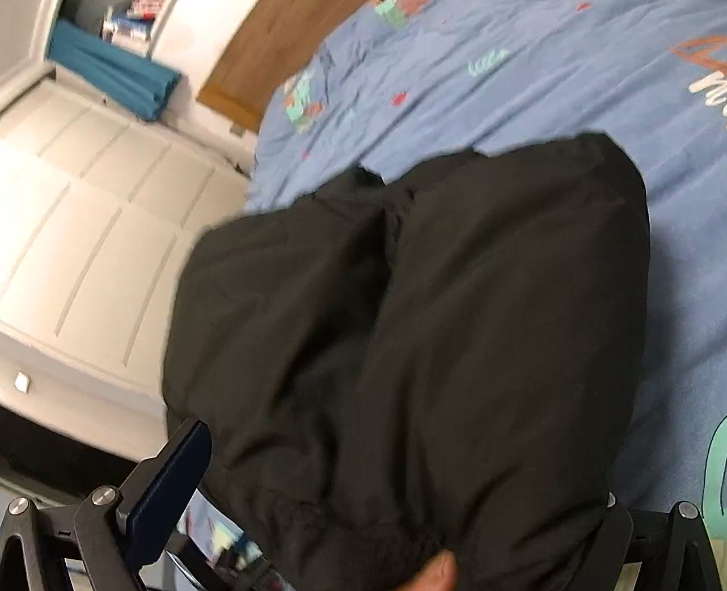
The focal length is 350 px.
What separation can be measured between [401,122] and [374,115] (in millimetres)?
136

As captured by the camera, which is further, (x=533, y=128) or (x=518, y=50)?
(x=518, y=50)

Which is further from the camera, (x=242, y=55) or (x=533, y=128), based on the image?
(x=242, y=55)

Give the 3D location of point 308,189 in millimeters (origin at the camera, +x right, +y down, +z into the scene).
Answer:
(-120, -234, 737)

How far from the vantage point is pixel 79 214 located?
1106 millimetres

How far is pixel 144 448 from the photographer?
129.7cm

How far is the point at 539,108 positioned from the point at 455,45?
1.103ft

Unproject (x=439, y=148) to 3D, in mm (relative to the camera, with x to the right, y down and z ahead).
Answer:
(93, -181, 397)

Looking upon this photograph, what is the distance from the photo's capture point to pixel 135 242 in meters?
1.25

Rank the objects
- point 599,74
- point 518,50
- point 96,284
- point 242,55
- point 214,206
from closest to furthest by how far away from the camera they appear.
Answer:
point 599,74 < point 518,50 < point 96,284 < point 242,55 < point 214,206

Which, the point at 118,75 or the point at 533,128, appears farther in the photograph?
the point at 118,75

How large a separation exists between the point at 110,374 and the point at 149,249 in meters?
0.56

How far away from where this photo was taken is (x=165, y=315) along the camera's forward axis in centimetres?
122.8

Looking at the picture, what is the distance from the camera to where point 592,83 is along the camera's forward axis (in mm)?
235

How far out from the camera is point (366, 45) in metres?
0.94

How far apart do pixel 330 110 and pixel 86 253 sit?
3.597ft

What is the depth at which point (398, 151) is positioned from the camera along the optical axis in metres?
0.48

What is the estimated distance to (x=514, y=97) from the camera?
1.052 ft

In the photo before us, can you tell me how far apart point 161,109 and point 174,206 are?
0.65m

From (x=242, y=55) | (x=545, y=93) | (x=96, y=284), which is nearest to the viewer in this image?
(x=545, y=93)

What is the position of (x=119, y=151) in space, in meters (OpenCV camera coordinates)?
(-1.214, -0.757, 1.335)

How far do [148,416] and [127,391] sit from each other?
40.1 centimetres

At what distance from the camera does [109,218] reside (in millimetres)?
1202
